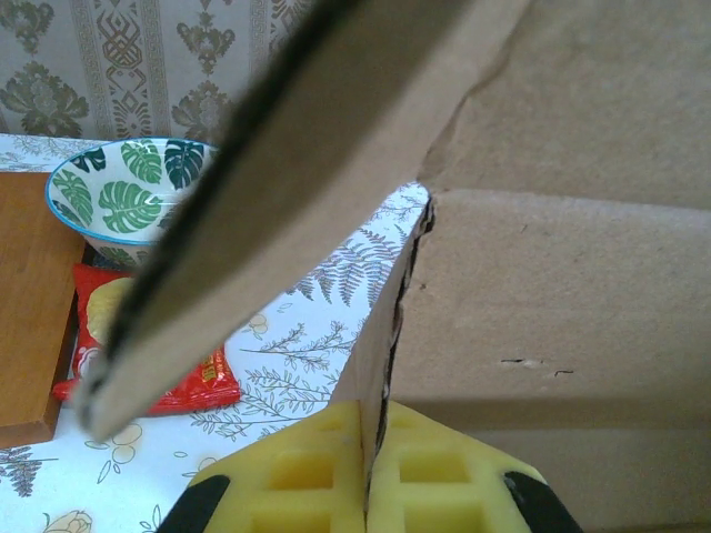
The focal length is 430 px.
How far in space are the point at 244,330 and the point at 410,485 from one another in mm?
221

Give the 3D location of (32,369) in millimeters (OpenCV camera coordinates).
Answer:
(-155, 49, 204)

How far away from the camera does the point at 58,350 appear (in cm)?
21.3

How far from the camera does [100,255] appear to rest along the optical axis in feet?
0.901

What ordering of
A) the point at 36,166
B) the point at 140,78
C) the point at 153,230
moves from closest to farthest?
the point at 153,230 < the point at 36,166 < the point at 140,78

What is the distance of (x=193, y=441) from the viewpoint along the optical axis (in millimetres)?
211

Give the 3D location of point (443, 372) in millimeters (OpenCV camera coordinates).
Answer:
(26, 32, 131)

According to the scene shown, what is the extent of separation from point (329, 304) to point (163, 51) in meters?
0.279

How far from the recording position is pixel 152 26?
36.7 cm

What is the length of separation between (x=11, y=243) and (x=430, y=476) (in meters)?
0.298

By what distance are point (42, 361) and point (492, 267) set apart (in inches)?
8.69

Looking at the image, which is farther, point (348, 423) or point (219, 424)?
point (219, 424)

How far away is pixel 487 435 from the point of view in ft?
0.607

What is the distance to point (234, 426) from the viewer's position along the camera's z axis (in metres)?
0.220

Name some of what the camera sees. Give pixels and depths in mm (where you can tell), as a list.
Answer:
- upright cardboard wall (382, 332)
- red snack packet (209, 384): 226 mm

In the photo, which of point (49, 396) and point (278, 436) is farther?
point (49, 396)

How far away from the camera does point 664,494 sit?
8.52 inches

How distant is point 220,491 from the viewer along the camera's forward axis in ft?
0.198
